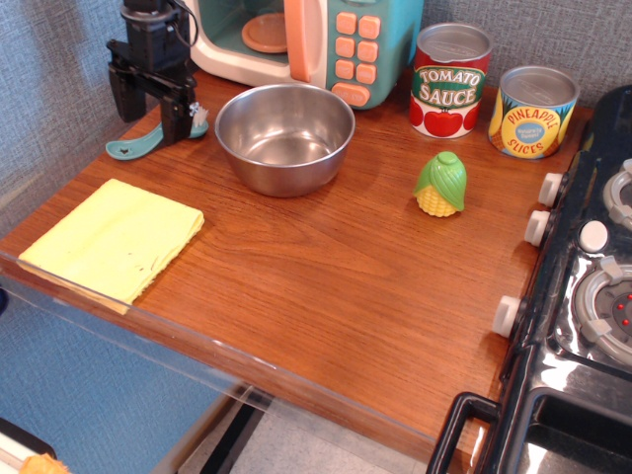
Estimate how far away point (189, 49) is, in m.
0.52
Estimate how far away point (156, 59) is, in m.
0.49
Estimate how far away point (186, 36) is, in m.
0.51
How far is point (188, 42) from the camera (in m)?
0.51
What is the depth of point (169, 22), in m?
0.49
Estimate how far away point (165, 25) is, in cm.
48.4
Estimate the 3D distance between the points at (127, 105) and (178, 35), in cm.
8.7
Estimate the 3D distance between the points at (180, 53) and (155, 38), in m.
0.03
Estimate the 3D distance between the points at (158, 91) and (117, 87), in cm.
4.5
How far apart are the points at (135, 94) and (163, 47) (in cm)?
7.2
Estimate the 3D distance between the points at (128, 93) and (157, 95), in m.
0.04
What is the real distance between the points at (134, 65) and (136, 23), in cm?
4.4
